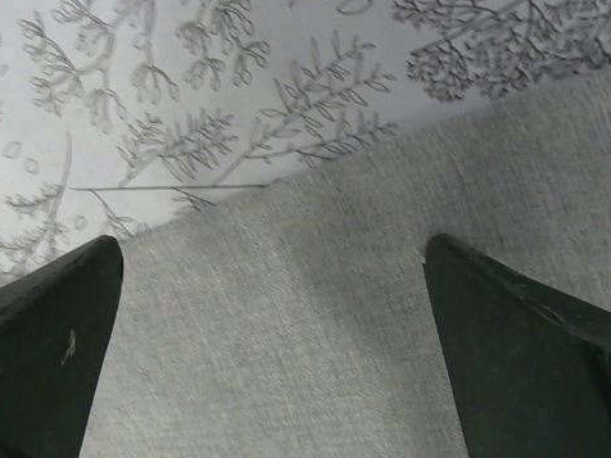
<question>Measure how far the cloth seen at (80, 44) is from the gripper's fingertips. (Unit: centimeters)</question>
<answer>Around 10.1 cm</answer>
